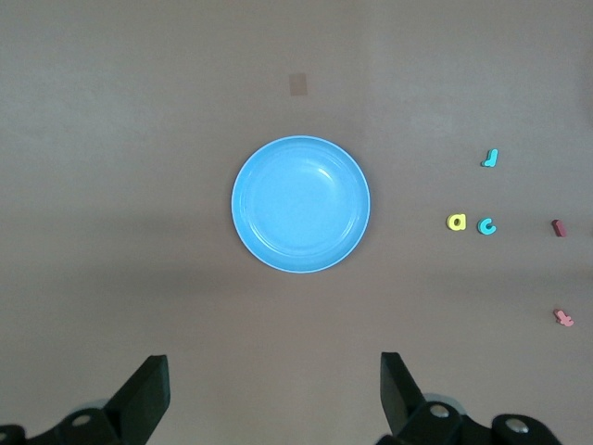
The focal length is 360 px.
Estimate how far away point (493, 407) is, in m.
0.606
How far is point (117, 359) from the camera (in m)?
0.586
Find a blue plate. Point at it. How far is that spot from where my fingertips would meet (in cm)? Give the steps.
Where the fingertips would meet: pixel (276, 362), depth ≈ 16.4 cm
Blue plate: pixel (300, 203), depth ≈ 53.5 cm
Ahead = object depth − fingertip depth = 53.5 − 16.4 = 37.1 cm
Right of the fingertips ≈ 1.2 cm
Down from the fingertips ≈ -9.6 cm
Straight-line distance = √(ahead² + right² + down²) = √(37.1² + 1.2² + (-9.6)²) = 38.3 cm
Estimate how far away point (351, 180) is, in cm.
52.4
